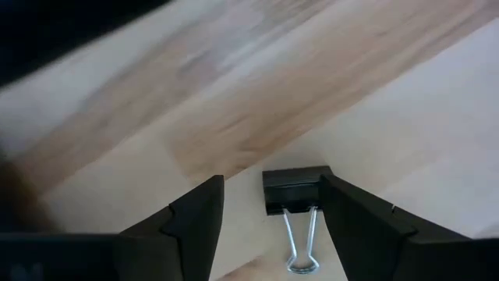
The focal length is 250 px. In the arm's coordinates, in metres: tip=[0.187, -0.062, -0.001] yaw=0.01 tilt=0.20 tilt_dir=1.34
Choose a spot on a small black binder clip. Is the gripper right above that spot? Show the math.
Small black binder clip: pixel (296, 194)
Going straight down, the gripper lands at: (274, 186)
Gap right in the image ≈ 0.010 m
Gap up in the image ≈ -0.004 m
Image right, in the arm's axes = (cos(yaw), sin(yaw)) = (cos(0.01), sin(0.01)) = (1.000, 0.010)
Image up, in the arm's axes = (-sin(yaw), cos(yaw)) = (-0.010, 1.000)
Move = gap right × image right + gap up × image up = 0.010 × (1.000, 0.010) + (-0.004) × (-0.010, 1.000) = (0.010, -0.004) m
Goal = tip + move = (0.187, -0.062) + (0.010, -0.004) = (0.197, -0.066) m
Distance to move = √(0.010² + (-0.004)²) = 0.011 m
Lined up (within 0.02 m)? 0.011 < 0.02, so yes
